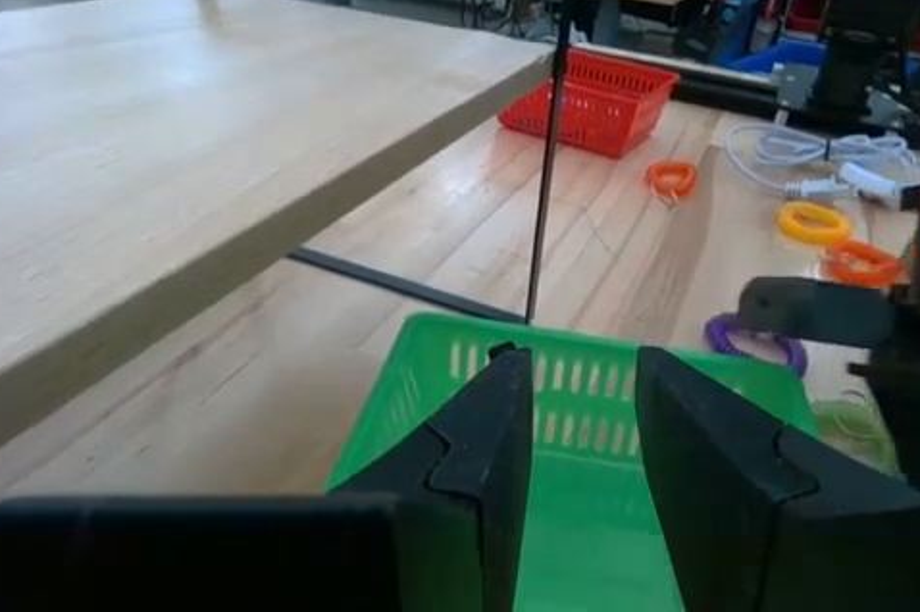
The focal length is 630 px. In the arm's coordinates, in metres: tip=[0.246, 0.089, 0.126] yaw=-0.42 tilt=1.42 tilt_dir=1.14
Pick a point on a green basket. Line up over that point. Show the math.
Green basket: pixel (595, 564)
Spot straight below the gripper: (587, 380)
Gap right in the picture ≈ 0.022 m
Gap up in the picture ≈ 0.062 m (as if seen from straight overhead; perspective puts the point's pixel below the landing spot)
Picture right, in the arm's axes = (cos(yaw), sin(yaw)) = (cos(-0.42), sin(-0.42)) = (0.913, -0.408)
Picture up, in the arm's axes = (-sin(yaw), cos(yaw)) = (0.408, 0.913)
Move = gap right × picture right + gap up × picture up = 0.022 × (0.913, -0.408) + 0.062 × (0.408, 0.913) = (0.045, 0.048) m
New position = tip + move = (0.246, 0.089) + (0.045, 0.048) = (0.291, 0.137) m
Distance to move = √(0.045² + 0.048²) = 0.066 m
Already lined up (within 0.02 m)? 0.066 ≥ 0.02, so no
